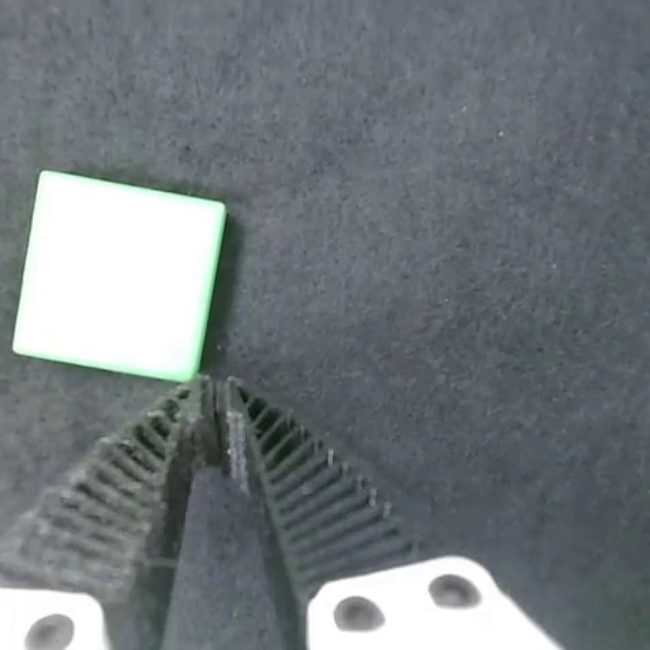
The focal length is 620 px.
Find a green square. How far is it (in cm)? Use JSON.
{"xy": [120, 274], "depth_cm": 12.0}
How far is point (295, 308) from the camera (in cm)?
13.1
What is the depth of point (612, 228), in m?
0.13
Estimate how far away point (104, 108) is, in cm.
12.9
